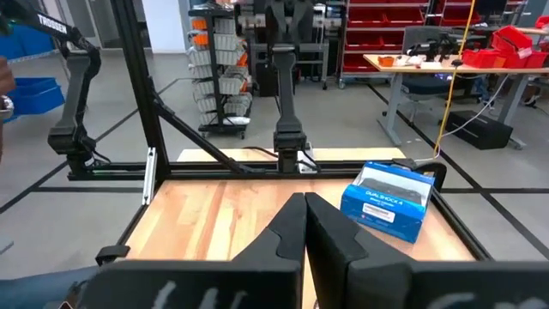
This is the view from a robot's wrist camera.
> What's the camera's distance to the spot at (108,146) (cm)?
256.3 cm.
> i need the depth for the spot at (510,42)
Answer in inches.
That's 83.4 in.
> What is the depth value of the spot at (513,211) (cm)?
I'd say 174.4 cm.
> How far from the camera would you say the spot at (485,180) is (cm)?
The camera is 204.3 cm from the spot at (485,180).
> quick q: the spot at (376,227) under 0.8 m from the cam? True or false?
True.
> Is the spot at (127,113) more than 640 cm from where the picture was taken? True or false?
False.
